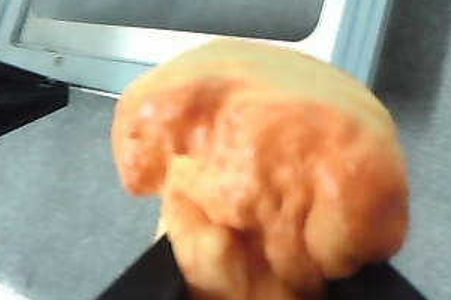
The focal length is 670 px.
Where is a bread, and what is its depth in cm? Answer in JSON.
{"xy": [267, 162], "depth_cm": 8.8}
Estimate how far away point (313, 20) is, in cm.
35.6
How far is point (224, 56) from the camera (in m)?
0.104
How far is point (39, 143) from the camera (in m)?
0.455
